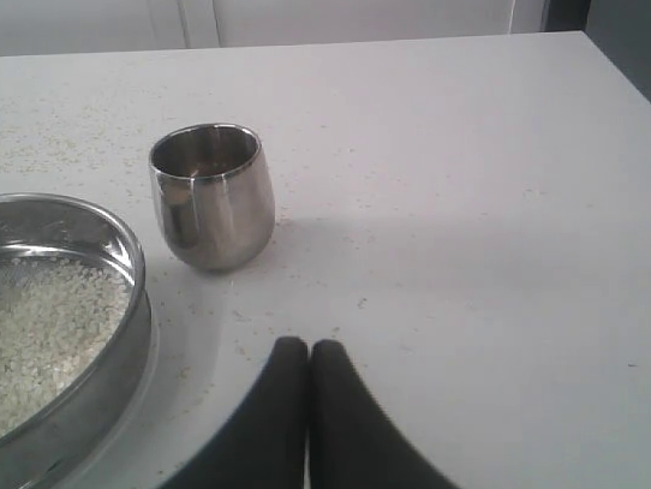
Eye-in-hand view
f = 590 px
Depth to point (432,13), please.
The camera sees point (432,13) at a depth of 37.8 inches.
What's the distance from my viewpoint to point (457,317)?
From the lens, point (457,317) is about 13.8 inches away.
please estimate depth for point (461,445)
The z-distance from the camera to point (461,445) is 11.3 inches.
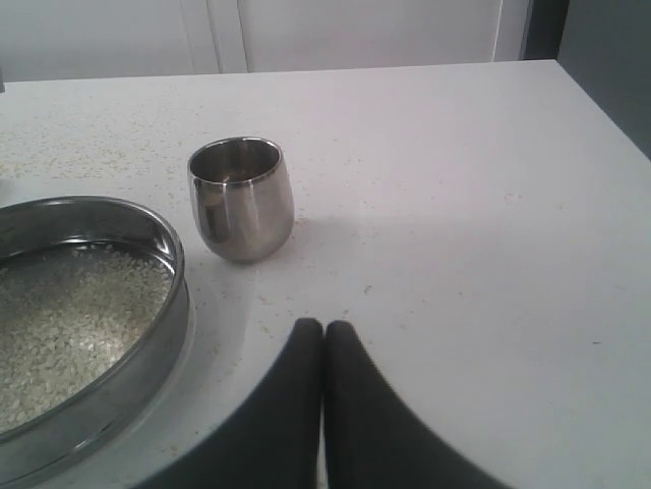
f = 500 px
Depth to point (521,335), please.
The camera sees point (521,335) at a depth of 12.6 inches.
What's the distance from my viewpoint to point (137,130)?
From the lens, point (137,130) is about 23.4 inches away.
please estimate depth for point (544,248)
The z-distance from the camera to point (544,248) is 15.0 inches.
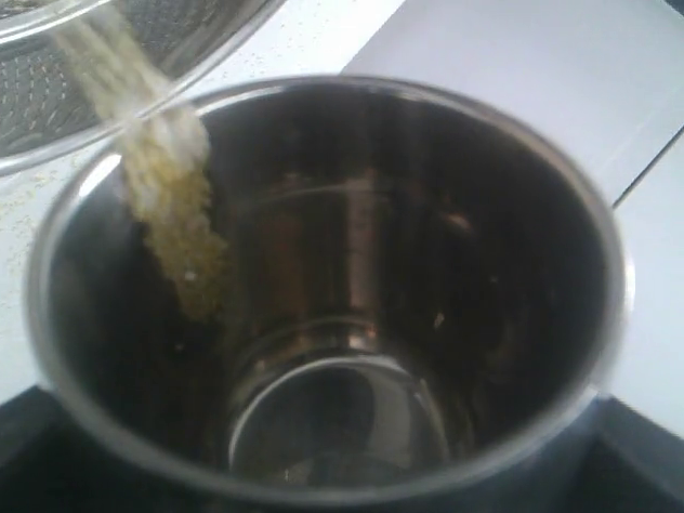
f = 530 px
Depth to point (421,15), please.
The camera sees point (421,15) at a depth of 36.3 inches.
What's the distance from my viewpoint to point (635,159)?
From the lens, point (635,159) is about 34.1 inches away.
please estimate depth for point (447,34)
The z-distance from the camera to point (447,34) is 36.0 inches.
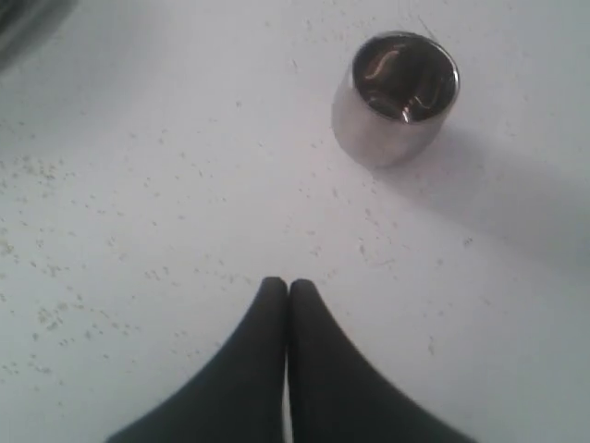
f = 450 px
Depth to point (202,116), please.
The camera sees point (202,116) at a depth of 14.0 inches.
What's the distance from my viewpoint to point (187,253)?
From the lens, point (187,253) is about 12.5 inches away.
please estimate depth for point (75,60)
The z-distance from the camera to point (75,60) is 14.5 inches.
